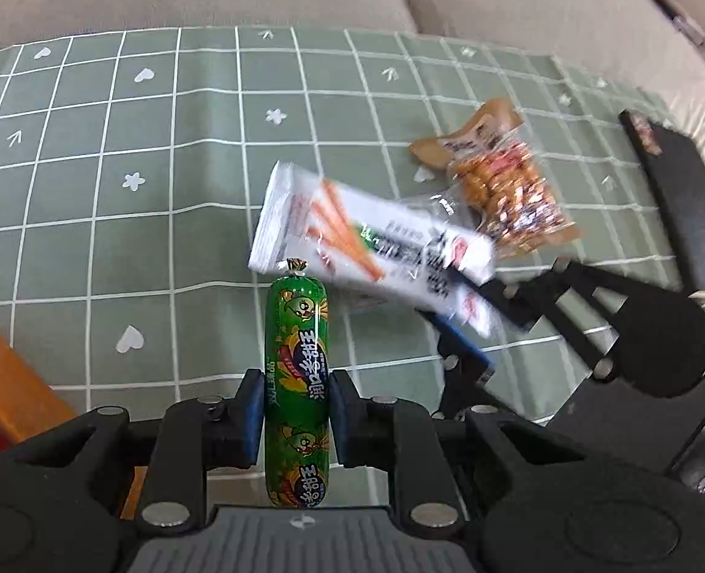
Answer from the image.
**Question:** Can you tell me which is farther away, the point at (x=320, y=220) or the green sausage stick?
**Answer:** The point at (x=320, y=220).

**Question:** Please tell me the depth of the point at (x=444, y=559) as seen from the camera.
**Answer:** ~0.054 meters.

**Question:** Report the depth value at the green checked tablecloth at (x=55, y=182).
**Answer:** ~0.236 meters.

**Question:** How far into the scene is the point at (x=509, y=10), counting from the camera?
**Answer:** ~0.437 meters.

